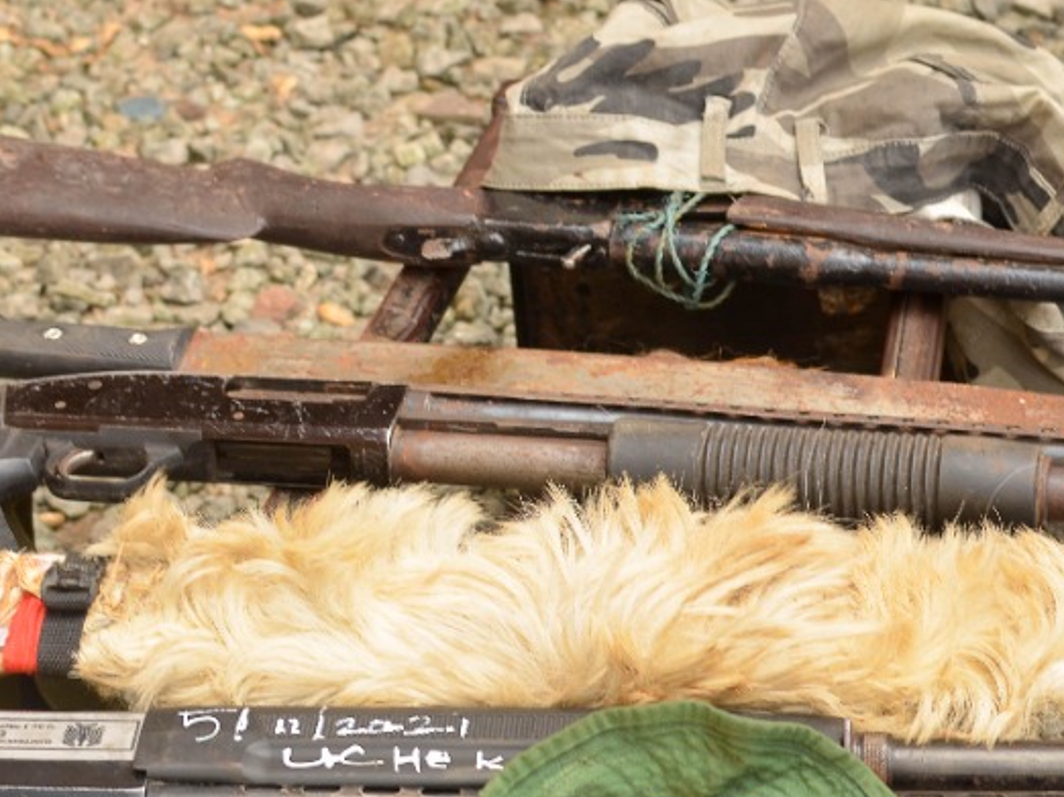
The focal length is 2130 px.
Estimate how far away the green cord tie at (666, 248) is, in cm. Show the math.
Opposite edges: (612, 231), (735, 231)
True size ≈ 19.6 cm
Size in pixels = 735 - 612 = 123 px
Depth = focal length × true size / size in pixels = 2130 × 19.6 / 123 = 339.4 cm
